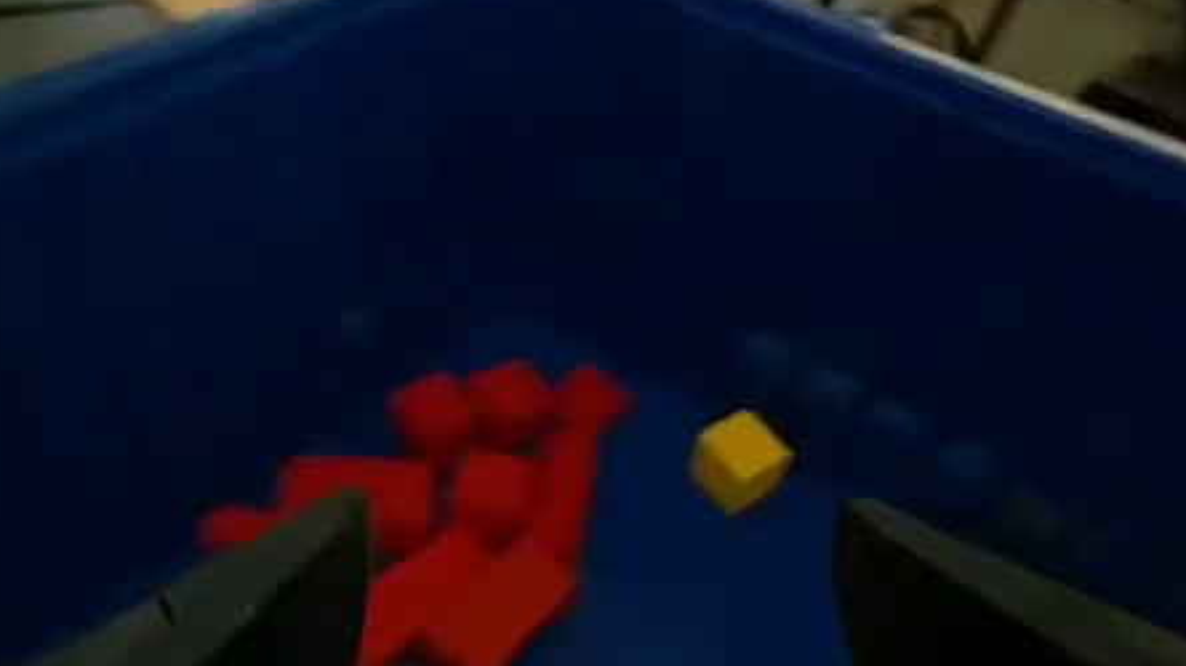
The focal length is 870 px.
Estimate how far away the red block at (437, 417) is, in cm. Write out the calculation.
True span: about 3.4 cm
Endpoints: (401, 436), (468, 403)
Apparent span = sqrt((468 - 401)^2 + (436 - 403)^2) = 75 px
Depth = focal length * true span / apparent span = 870 * 3.4 / 75 = 39.4 cm
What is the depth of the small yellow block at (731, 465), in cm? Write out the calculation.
True span: about 4.1 cm
Endpoints: (704, 491), (769, 431)
Apparent span = sqrt((769 - 704)^2 + (491 - 431)^2) = 88 px
Depth = focal length * true span / apparent span = 870 * 4.1 / 88 = 40.5 cm
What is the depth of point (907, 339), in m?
0.353
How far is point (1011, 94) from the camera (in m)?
0.290
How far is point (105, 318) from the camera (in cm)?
26.8
